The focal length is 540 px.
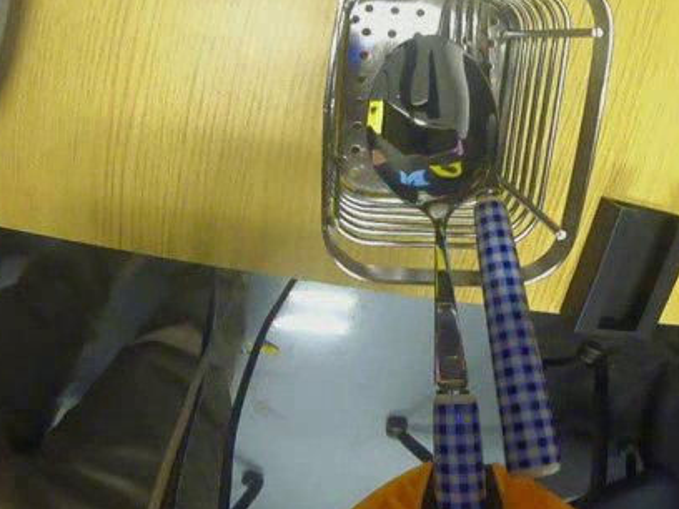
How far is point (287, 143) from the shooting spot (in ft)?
0.811

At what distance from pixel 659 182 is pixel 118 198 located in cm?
28.1

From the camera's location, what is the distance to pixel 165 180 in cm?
25.6

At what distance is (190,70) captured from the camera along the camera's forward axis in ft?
0.762

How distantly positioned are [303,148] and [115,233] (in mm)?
113

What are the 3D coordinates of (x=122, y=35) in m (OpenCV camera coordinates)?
(-0.112, -0.117, 0.224)

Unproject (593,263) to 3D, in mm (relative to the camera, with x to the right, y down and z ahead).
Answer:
(124, 6, 244)

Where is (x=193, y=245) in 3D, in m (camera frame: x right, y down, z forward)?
(-0.075, -0.005, 0.268)

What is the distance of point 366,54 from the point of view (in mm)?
216

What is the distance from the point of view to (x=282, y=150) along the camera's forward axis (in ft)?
0.816

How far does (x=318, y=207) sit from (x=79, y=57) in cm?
15.5

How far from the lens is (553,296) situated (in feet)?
0.866

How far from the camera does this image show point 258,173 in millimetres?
254

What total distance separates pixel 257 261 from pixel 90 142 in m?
0.113

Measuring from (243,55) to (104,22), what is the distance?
79 mm

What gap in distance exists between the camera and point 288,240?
0.877 ft

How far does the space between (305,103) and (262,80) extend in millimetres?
24

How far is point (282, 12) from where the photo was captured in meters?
0.219
